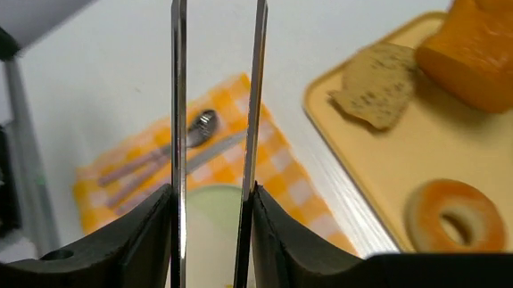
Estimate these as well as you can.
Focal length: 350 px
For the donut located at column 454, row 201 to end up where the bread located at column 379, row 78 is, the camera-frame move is 4.1 cm to the left, 14.1 cm up and 7.9 cm forward.
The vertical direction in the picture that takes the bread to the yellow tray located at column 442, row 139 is down.
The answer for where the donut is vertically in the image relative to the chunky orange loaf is down.
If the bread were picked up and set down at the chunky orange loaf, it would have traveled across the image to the right.
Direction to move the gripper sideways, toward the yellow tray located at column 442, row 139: right.
